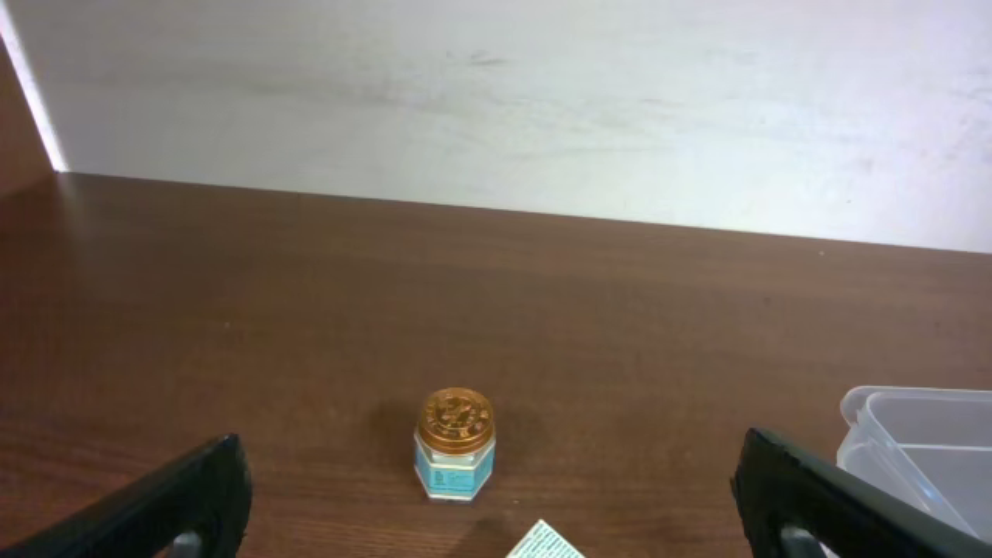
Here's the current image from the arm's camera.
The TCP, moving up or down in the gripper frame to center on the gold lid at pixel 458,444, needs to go 11.2 cm down.
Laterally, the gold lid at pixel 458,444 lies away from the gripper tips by 2.0 cm to the left.
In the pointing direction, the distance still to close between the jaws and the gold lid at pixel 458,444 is 12.0 cm.
